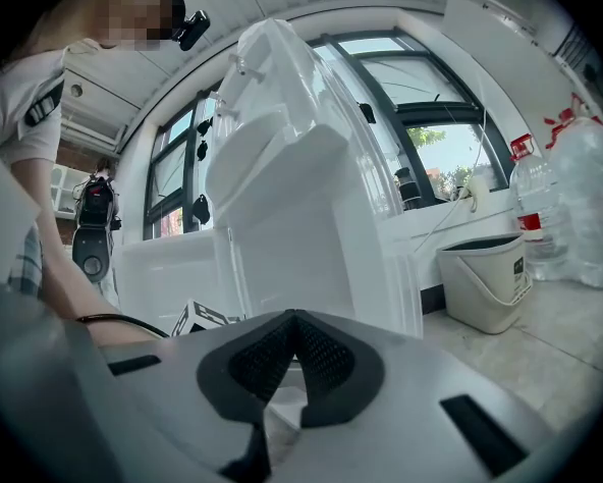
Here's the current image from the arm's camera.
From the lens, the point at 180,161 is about 126.6 cm away.
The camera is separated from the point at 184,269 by 30.7 cm.
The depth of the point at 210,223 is 117.1 cm.
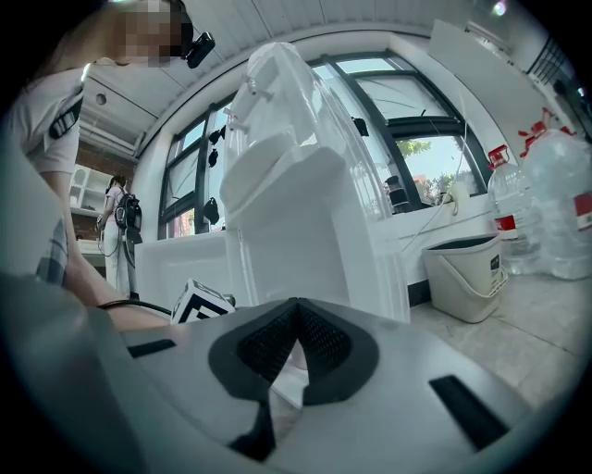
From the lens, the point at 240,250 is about 31.9 cm away.
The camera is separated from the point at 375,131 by 84.7 cm.
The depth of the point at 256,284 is 31.0 cm.
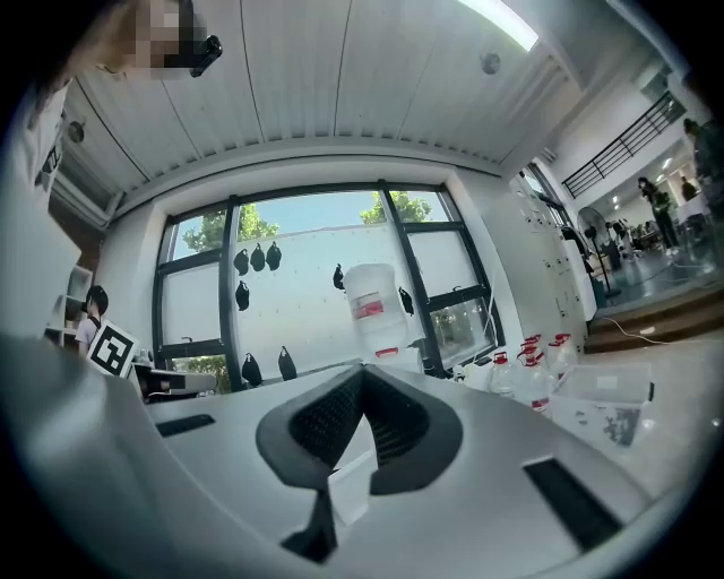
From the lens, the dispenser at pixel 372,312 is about 78.2 cm away.
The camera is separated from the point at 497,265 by 159.4 cm.
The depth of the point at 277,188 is 165.8 cm.
